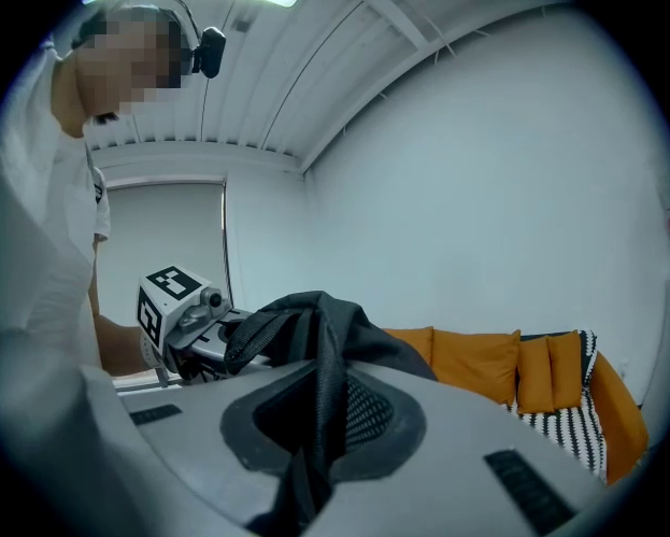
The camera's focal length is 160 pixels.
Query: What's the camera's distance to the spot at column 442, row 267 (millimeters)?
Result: Looks like 944 millimeters.
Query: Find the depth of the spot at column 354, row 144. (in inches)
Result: Its depth is about 55.1 inches.
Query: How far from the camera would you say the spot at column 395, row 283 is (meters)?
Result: Around 1.207 meters.
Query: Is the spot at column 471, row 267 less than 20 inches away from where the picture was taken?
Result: no
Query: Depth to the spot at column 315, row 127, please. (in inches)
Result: Roughly 56.8 inches.
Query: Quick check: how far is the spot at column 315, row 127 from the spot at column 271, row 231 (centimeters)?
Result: Roughly 124.9 centimeters in a straight line.
